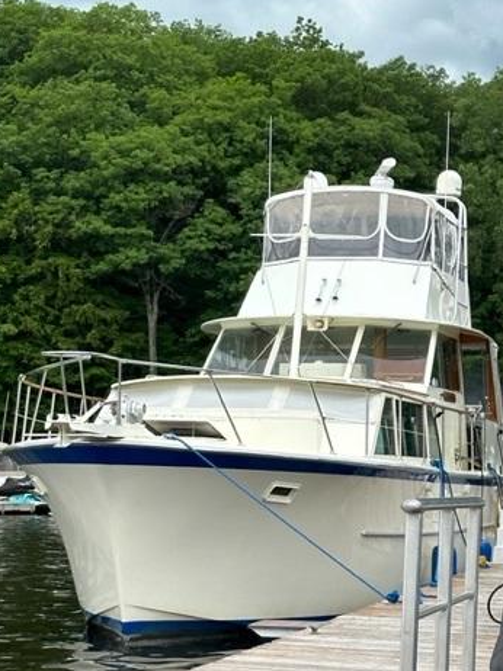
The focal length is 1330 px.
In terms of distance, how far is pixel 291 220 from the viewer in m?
19.4

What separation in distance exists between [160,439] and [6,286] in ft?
123

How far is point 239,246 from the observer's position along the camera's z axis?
49454 millimetres

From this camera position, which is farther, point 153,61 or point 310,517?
point 153,61

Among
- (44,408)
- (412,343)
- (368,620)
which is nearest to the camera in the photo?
(368,620)

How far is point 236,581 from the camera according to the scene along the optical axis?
548 inches

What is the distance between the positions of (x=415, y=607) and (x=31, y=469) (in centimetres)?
1030

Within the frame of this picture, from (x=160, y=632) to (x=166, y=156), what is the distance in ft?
121

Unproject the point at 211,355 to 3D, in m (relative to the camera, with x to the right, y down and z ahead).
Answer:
(-0.55, 0.27, 18.24)

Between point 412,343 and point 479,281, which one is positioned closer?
point 412,343

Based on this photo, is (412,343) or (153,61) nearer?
(412,343)

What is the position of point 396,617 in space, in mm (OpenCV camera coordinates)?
(1367, 2673, 12571)

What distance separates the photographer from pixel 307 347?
58.6 ft

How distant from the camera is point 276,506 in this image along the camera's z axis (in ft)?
45.6

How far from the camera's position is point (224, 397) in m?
15.7

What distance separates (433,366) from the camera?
17824mm

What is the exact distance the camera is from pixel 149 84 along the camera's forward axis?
57367 mm

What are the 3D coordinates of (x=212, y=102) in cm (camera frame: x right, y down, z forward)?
(-154, -933, 5329)

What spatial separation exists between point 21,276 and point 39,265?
2.92ft

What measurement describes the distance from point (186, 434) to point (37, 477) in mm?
1747

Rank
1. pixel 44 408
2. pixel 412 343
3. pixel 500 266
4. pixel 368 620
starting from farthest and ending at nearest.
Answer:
pixel 500 266 > pixel 44 408 > pixel 412 343 > pixel 368 620

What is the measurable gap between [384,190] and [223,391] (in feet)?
15.7

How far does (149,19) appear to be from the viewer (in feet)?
221
